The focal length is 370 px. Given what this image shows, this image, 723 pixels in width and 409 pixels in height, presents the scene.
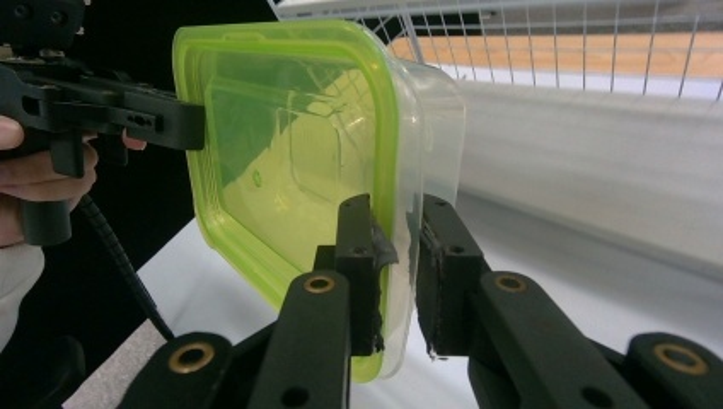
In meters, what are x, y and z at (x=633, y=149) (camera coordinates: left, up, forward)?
(-0.228, 0.047, 0.305)

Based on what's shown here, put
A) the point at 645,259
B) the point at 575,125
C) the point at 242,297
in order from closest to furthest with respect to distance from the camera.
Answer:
the point at 645,259
the point at 575,125
the point at 242,297

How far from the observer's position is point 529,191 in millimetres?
325

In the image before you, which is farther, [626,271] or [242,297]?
[242,297]

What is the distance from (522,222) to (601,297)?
8.5 centimetres

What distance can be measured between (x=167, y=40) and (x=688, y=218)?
1.25 metres

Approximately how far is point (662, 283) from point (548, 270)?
7.0 cm

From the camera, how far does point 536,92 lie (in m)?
0.40

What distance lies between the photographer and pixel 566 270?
0.28 meters

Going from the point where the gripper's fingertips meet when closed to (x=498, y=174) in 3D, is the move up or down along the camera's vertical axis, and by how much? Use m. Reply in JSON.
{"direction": "up", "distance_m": 0.037}

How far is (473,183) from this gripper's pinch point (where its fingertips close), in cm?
26.6

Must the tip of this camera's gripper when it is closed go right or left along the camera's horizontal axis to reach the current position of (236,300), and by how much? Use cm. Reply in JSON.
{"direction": "left", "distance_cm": 14.7}

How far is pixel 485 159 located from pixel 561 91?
111 mm

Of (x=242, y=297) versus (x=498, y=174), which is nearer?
(x=498, y=174)

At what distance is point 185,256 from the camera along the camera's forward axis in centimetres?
50.3

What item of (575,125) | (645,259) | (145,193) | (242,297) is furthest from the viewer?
(145,193)

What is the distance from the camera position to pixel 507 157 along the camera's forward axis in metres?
0.36

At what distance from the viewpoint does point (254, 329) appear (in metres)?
0.38

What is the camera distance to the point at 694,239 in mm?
246

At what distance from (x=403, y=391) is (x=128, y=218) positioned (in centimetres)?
118.8

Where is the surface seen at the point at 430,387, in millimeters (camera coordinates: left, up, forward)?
(-52, -135, 273)

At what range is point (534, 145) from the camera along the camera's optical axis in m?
0.35

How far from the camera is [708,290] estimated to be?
0.24m

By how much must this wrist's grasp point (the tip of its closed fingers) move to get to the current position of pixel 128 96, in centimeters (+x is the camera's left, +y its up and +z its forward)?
(12.6, 6.4, 7.4)

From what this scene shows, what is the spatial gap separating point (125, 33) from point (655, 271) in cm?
124.9

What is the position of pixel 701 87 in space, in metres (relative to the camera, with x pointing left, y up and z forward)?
(-0.295, 0.102, 0.318)

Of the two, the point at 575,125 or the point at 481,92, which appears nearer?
the point at 575,125
